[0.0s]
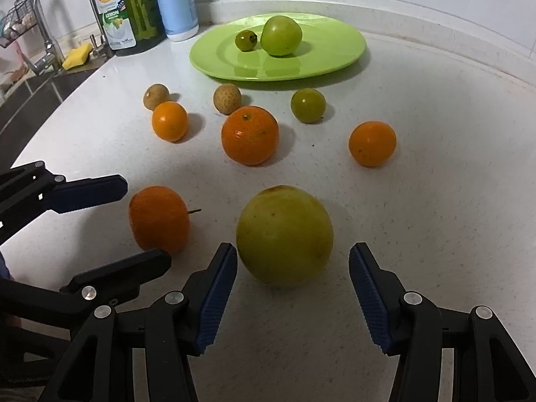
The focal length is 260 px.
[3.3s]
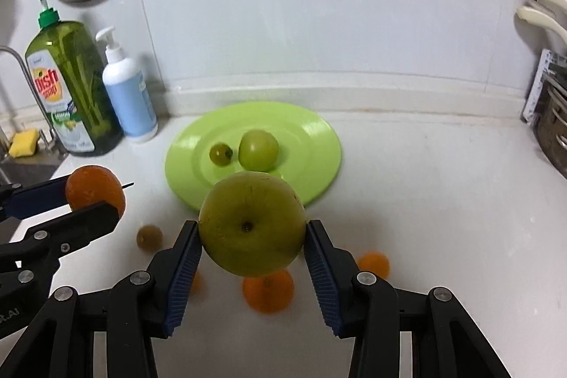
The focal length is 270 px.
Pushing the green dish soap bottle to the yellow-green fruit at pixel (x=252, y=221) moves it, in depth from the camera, closer
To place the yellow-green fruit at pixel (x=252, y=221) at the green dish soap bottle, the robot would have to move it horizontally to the left in the image.
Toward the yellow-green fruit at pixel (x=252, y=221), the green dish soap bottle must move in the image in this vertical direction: down.
